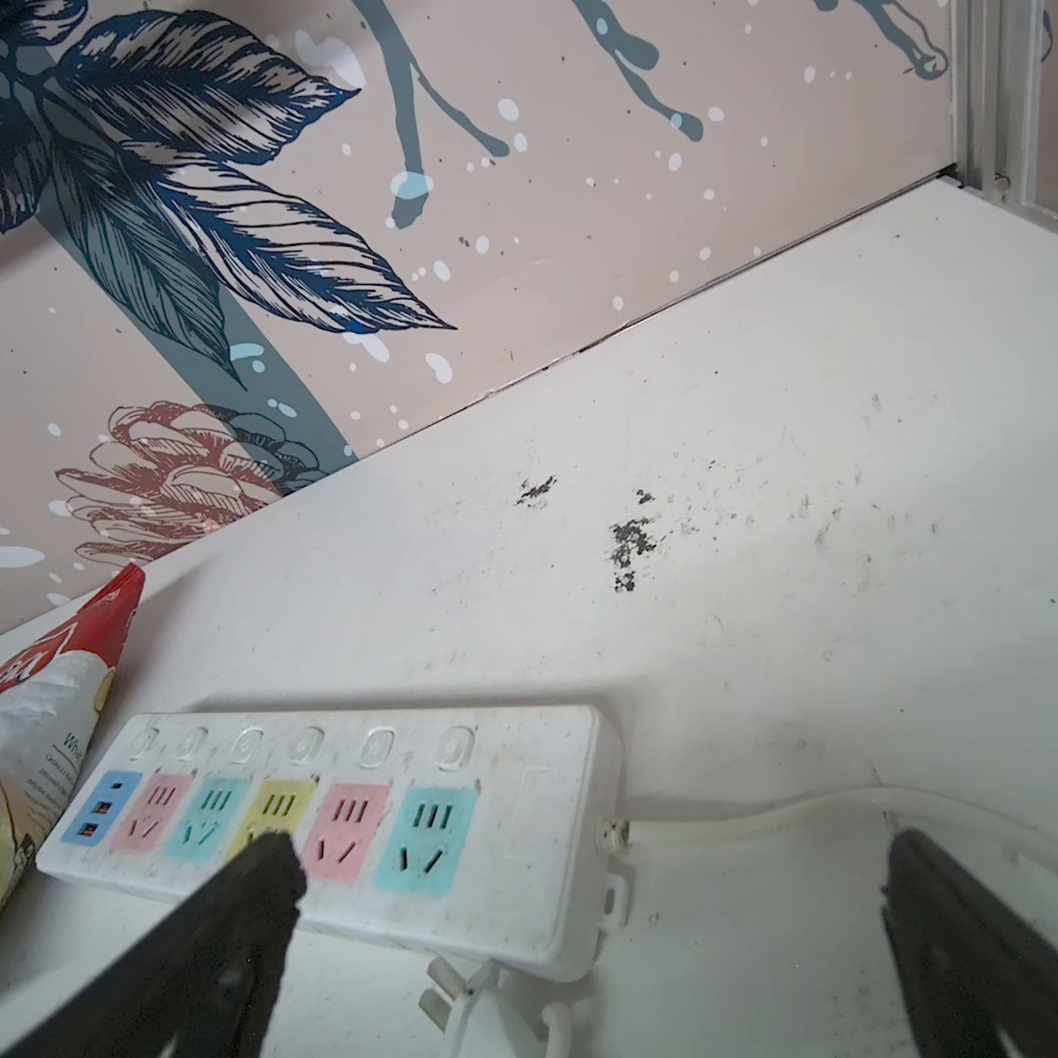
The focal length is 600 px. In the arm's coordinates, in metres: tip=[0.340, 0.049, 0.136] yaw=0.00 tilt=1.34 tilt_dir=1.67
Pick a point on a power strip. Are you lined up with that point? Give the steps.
Power strip: pixel (443, 813)
Going straight down, the gripper lands at: (758, 1028)
Gap right in the picture ≈ -0.096 m
Gap up in the picture ≈ 0.061 m
Picture right, in the arm's axes = (cos(yaw), sin(yaw)) = (cos(0.00), sin(0.00)) = (1.000, 0.000)
Picture up, in the arm's axes = (-sin(yaw), cos(yaw)) = (0.000, 1.000)
Move = gap right × picture right + gap up × picture up = -0.096 × (1.000, 0.000) + 0.061 × (0.000, 1.000) = (-0.096, 0.061) m
Goal = tip + move = (0.340, 0.049) + (-0.096, 0.061) = (0.244, 0.110) m
Distance to move = √((-0.096)² + 0.061²) = 0.114 m
Lined up (within 0.02 m)? 0.114 ≥ 0.02, so no
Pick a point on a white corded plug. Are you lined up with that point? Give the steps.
White corded plug: pixel (479, 1019)
Going straight down, the gripper lands at: (758, 1028)
Gap right in the picture ≈ -0.075 m
Gap up in the picture ≈ 0.003 m
Picture right, in the arm's axes = (cos(yaw), sin(yaw)) = (cos(0.00), sin(0.00)) = (1.000, 0.000)
Picture up, in the arm's axes = (-sin(yaw), cos(yaw)) = (0.000, 1.000)
Move = gap right × picture right + gap up × picture up = -0.075 × (1.000, 0.000) + 0.003 × (0.000, 1.000) = (-0.075, 0.003) m
Goal = tip + move = (0.340, 0.049) + (-0.075, 0.003) = (0.265, 0.052) m
Distance to move = √((-0.075)² + 0.003²) = 0.075 m
Lined up (within 0.02 m)? 0.075 ≥ 0.02, so no
